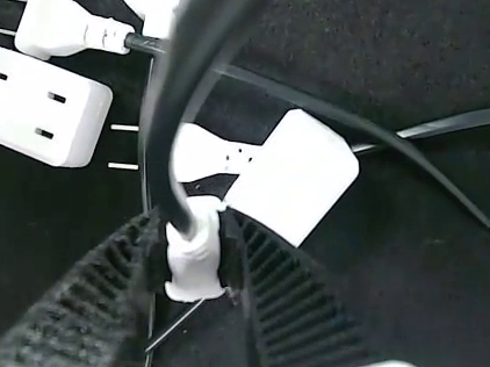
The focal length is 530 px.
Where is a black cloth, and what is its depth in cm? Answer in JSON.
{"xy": [469, 23], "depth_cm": 16.5}
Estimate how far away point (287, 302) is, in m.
0.10
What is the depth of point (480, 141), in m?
0.16
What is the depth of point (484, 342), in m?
0.16
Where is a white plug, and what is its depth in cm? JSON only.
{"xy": [193, 258], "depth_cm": 12.1}
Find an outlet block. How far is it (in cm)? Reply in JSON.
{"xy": [29, 120], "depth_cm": 16.3}
